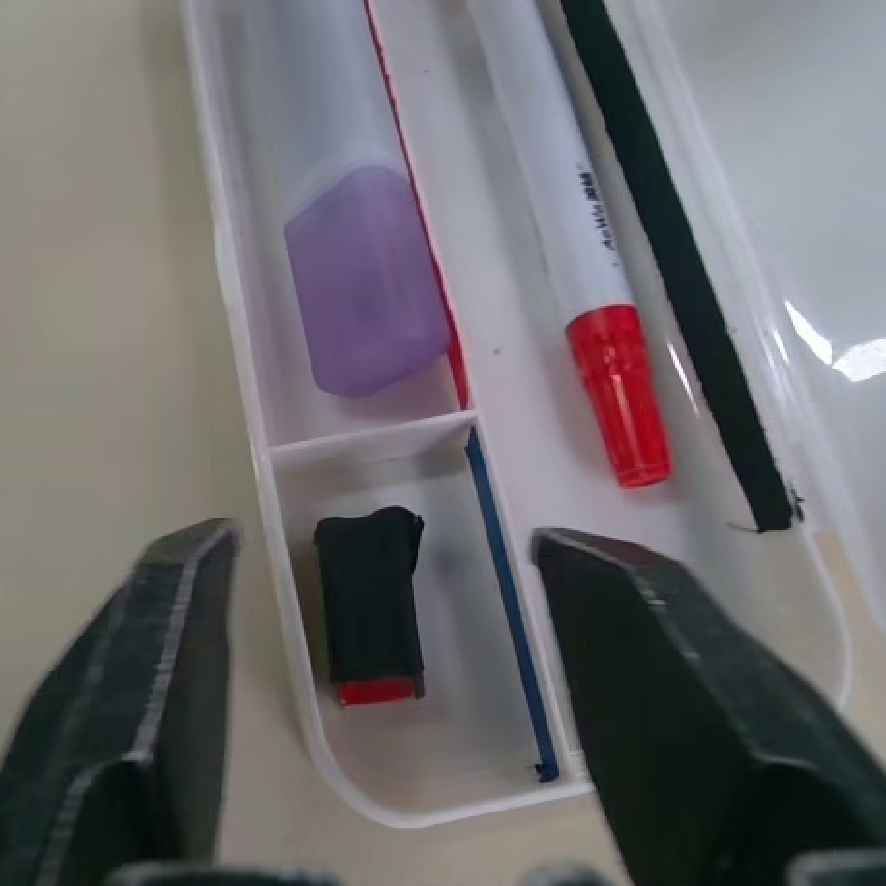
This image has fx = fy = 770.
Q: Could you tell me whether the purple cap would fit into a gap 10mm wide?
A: No.
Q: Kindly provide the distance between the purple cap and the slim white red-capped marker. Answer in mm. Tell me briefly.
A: Roughly 44mm in a straight line.
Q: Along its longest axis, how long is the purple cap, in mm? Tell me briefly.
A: 39mm end to end.
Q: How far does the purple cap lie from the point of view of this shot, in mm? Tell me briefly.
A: Approximately 137mm.
